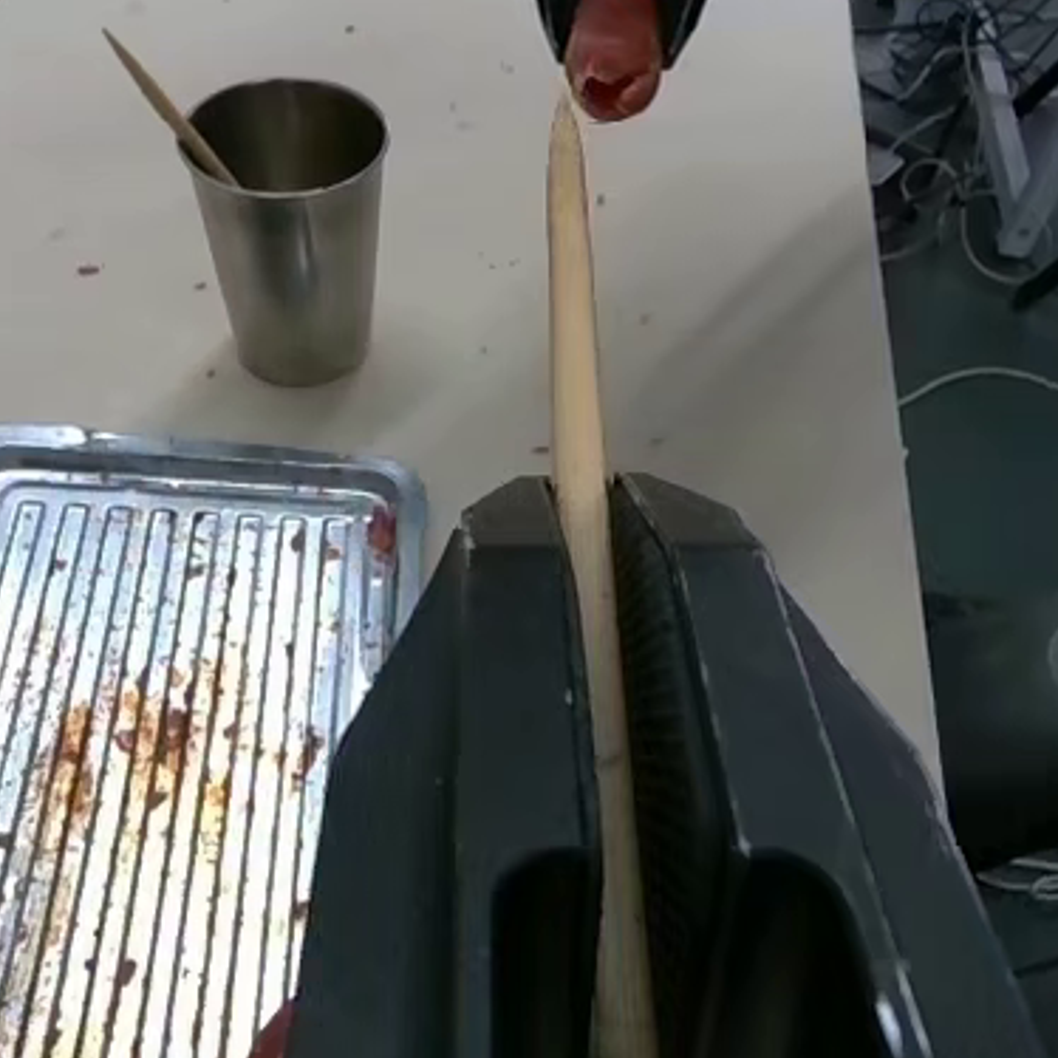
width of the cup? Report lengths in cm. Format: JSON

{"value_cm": 4.9}

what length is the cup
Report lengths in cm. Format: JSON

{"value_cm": 9.4}

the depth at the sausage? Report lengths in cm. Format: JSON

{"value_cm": 17.4}

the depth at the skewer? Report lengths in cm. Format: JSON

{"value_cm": 10.2}

